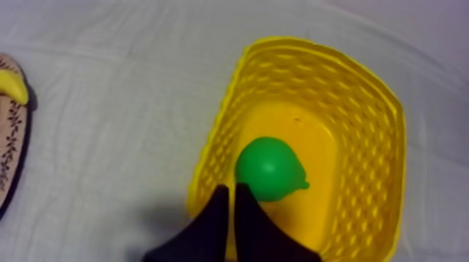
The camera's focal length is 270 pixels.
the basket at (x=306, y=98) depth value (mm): 319
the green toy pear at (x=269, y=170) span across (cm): 6.0
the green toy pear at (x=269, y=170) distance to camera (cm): 24.2
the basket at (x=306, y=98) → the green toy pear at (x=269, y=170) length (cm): 12.0
